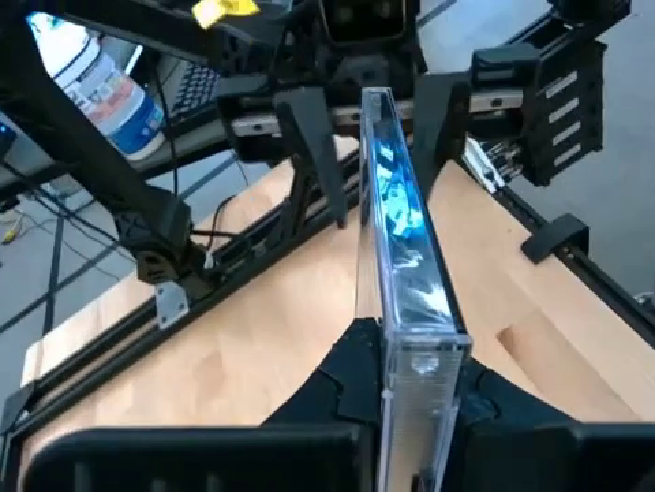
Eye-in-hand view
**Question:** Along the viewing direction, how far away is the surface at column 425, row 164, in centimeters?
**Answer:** The camera is 21.3 cm from the surface at column 425, row 164.

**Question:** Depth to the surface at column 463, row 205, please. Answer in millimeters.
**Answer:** Approximately 492 mm.

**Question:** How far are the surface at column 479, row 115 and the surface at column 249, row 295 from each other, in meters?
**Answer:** Looks like 0.389 m.

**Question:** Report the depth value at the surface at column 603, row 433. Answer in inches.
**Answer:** I'd estimate 1.4 in.

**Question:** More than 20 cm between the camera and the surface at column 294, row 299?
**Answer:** Yep.

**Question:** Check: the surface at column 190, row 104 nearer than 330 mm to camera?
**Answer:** Nope.

